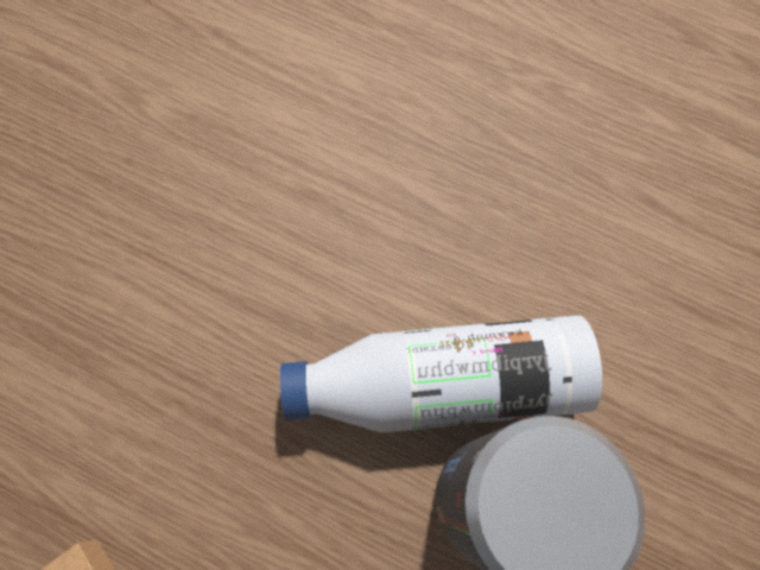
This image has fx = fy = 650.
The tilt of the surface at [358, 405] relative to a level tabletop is 43°.
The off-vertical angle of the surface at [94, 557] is 0°.
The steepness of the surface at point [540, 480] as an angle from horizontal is 0°.
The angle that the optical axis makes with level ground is 73°.
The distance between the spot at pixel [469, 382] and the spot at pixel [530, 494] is 9 cm.
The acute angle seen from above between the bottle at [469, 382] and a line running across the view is 6°.
